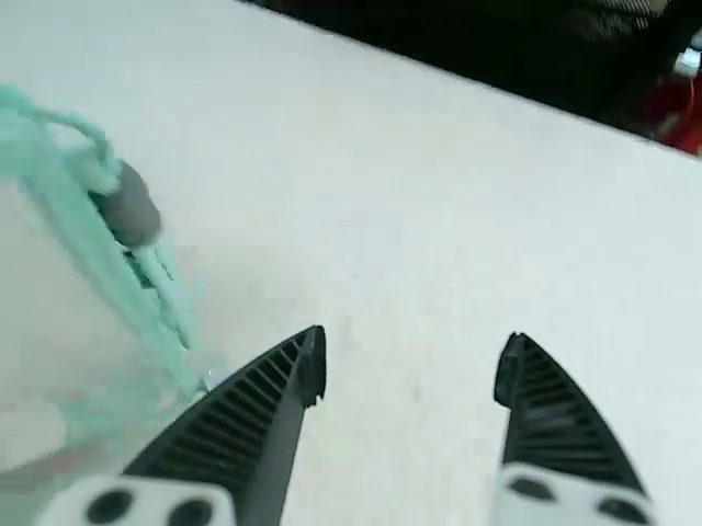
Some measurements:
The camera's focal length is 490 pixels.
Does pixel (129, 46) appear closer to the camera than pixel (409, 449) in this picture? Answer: Nope
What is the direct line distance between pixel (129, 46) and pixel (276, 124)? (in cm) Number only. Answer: 14.8
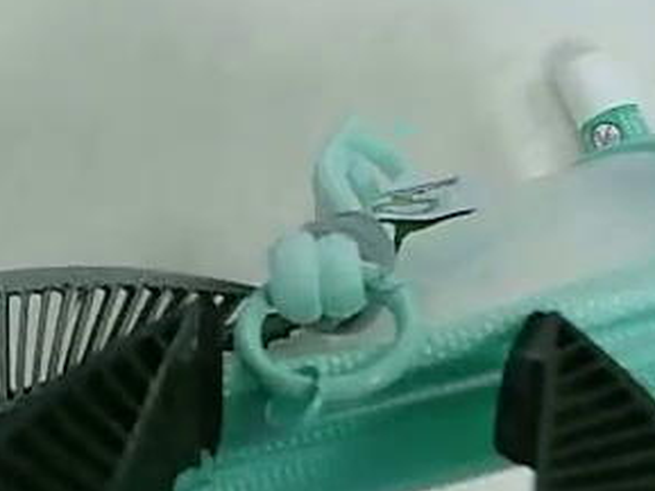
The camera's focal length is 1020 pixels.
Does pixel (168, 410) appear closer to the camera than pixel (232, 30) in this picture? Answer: Yep
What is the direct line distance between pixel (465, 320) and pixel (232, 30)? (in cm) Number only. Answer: 25.1
